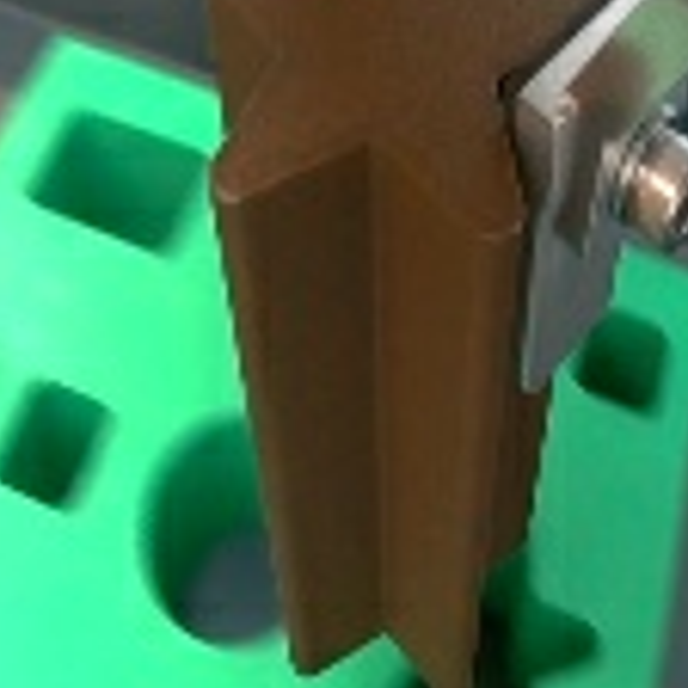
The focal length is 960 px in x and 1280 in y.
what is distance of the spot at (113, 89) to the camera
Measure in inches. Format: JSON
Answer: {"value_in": 13.1}
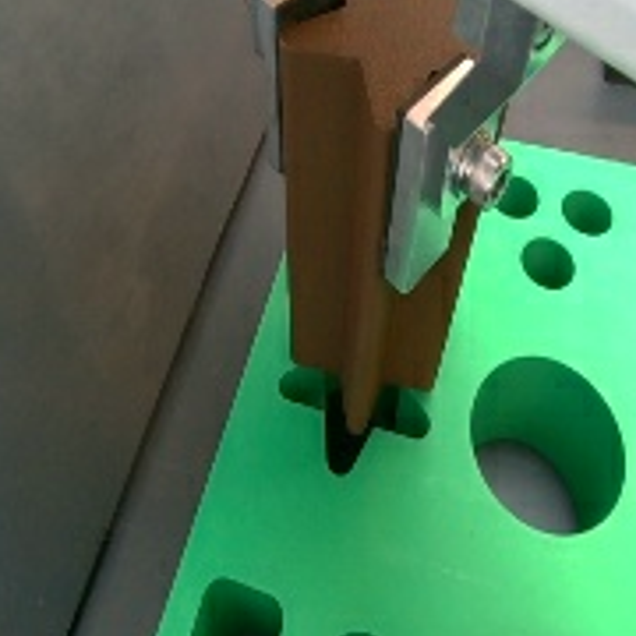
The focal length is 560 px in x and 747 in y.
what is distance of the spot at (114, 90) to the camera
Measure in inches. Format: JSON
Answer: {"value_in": 10.9}
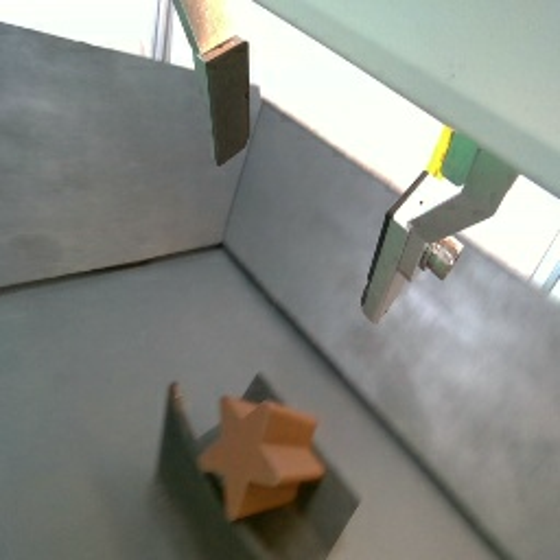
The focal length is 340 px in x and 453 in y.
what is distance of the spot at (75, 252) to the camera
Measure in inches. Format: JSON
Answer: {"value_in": 14.9}
